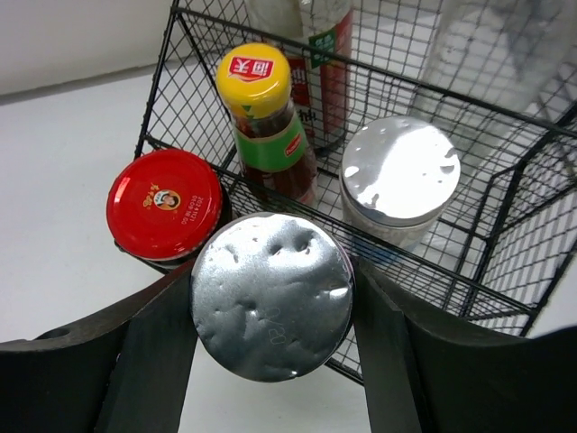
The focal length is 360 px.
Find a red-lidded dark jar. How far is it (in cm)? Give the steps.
Position in the image: (169, 202)
Edges: (123, 249), (208, 164)
Size in pixels = √((208 − 123)² + (249 − 164)²) = 120 px
True size ≈ 6.5 cm
Distance from the camera = focal length × true size / size in pixels = 360 × 6.5 / 120 = 19.5 cm
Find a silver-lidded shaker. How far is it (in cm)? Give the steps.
Position in the image: (273, 279)
Edges: (264, 380), (278, 214)
Size in pixels = √((278 − 264)² + (380 − 214)²) = 167 px
True size ≈ 5.4 cm
Distance from the camera = focal length × true size / size in pixels = 360 × 5.4 / 167 = 11.6 cm
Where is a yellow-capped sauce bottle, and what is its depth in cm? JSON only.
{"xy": [253, 74], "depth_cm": 15.2}
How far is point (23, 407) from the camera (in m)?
0.054
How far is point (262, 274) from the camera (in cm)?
11.9
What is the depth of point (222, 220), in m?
0.200
